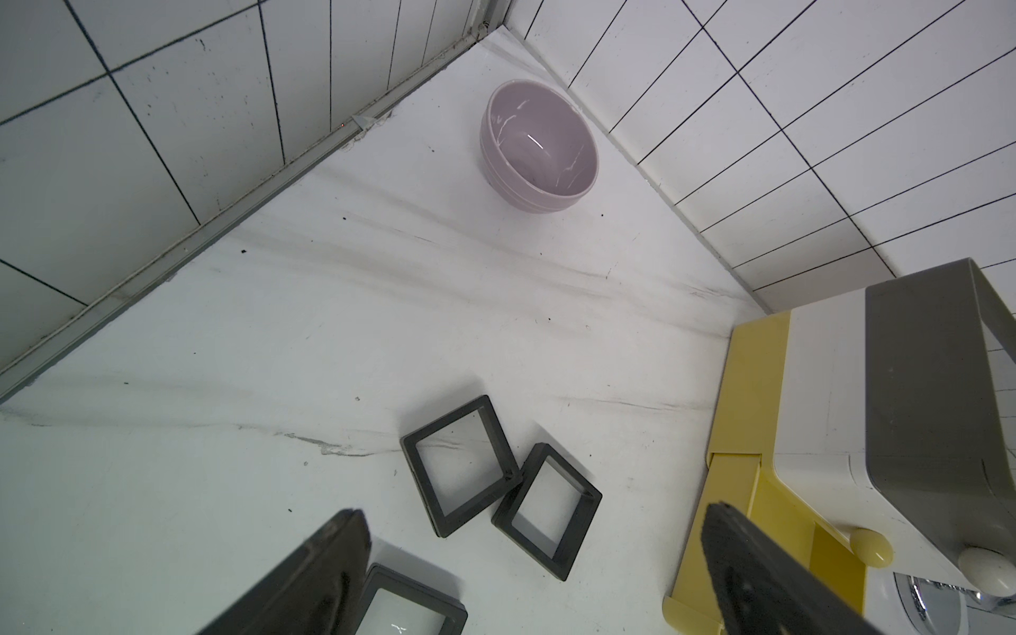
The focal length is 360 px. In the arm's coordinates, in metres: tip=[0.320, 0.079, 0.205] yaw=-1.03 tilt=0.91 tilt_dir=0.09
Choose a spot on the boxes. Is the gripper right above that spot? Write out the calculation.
Boxes: pixel (461, 467)
Where the gripper would land: (393, 474)
Gap right in the picture ≈ 0.050 m
Gap up in the picture ≈ 0.003 m
Picture right, in the arm's axes = (cos(yaw), sin(yaw)) = (cos(-1.03), sin(-1.03)) = (0.515, -0.857)
Picture up, in the arm's axes = (-sin(yaw), cos(yaw)) = (0.857, 0.515)
Move = gap right × picture right + gap up × picture up = 0.050 × (0.515, -0.857) + 0.003 × (0.857, 0.515) = (0.028, -0.041) m
Target = tip + move = (0.320, 0.079) + (0.028, -0.041) = (0.348, 0.038) m
Distance to move = √(0.028² + (-0.041)²) = 0.050 m
Lined up (within 0.02 m)? 0.050 ≥ 0.02, so no
